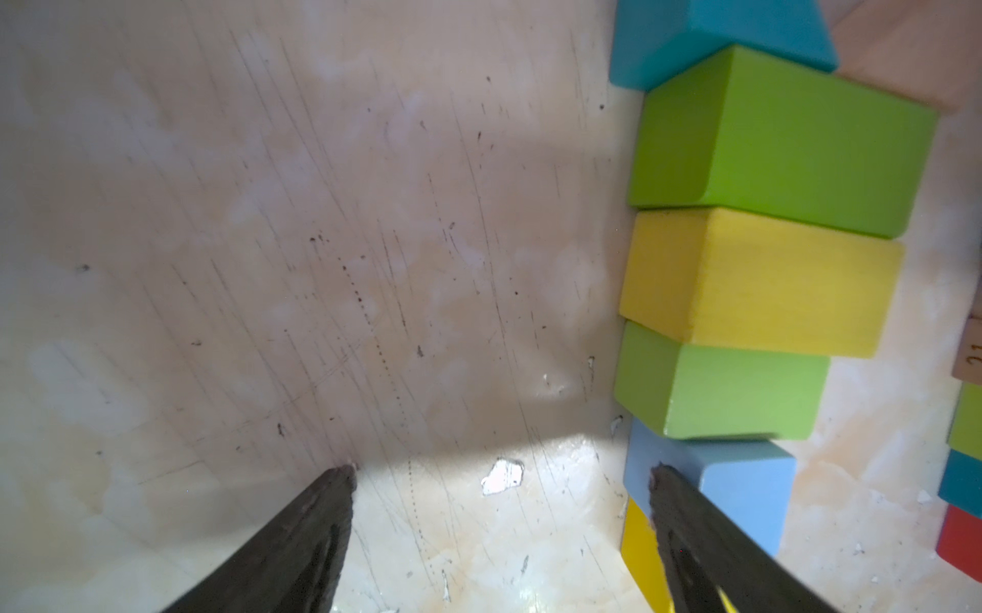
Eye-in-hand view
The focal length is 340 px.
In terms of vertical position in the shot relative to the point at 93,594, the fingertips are further up.
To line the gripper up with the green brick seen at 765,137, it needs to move 2 inches to the right.
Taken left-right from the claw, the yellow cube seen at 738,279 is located 2 inches to the right.
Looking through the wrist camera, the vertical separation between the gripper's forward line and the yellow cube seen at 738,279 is 2 inches up.
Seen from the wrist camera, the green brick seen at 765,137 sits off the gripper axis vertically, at 3 inches up.
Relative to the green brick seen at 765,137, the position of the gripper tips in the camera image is lower.
